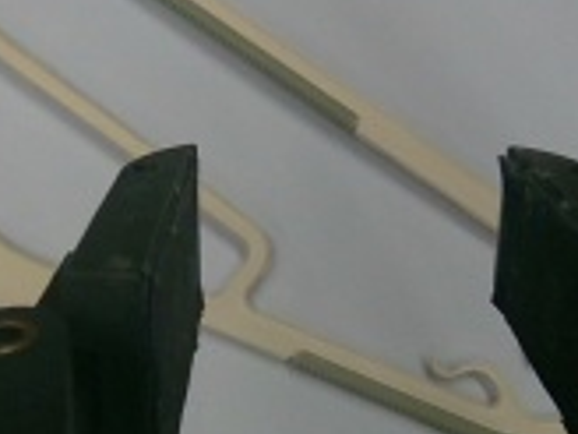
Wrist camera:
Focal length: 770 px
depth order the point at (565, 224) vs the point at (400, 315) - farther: the point at (400, 315)
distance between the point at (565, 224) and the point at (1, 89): 0.218 meters
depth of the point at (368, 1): 0.277 meters
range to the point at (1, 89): 0.255 meters
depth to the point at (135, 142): 0.253 meters
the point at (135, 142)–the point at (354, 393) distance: 0.107 meters
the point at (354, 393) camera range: 0.241 meters
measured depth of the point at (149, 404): 0.076 meters
